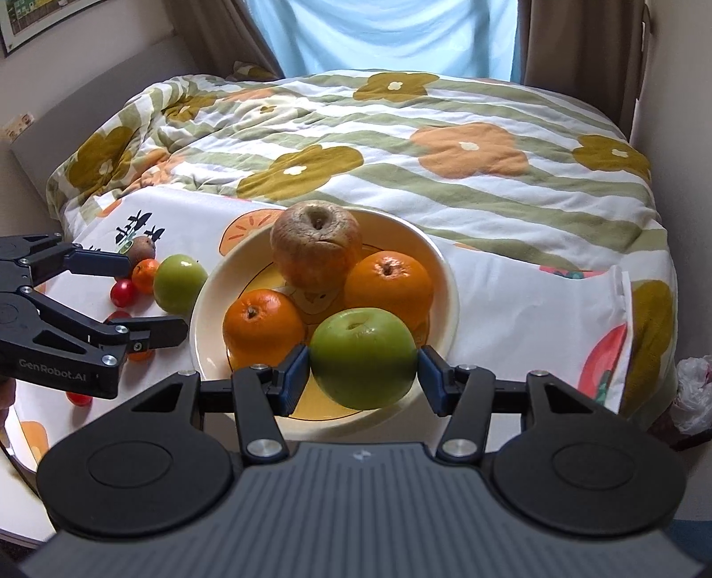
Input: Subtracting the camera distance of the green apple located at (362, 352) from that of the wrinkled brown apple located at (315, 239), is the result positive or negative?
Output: positive
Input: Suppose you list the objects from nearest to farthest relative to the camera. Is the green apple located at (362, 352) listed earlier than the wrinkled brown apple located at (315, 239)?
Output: yes
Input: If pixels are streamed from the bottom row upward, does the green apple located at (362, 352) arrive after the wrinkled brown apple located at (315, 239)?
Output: no
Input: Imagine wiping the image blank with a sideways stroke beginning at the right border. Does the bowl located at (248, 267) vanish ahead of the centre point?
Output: no
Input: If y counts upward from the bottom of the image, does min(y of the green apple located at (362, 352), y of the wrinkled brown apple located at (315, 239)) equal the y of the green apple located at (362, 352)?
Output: yes
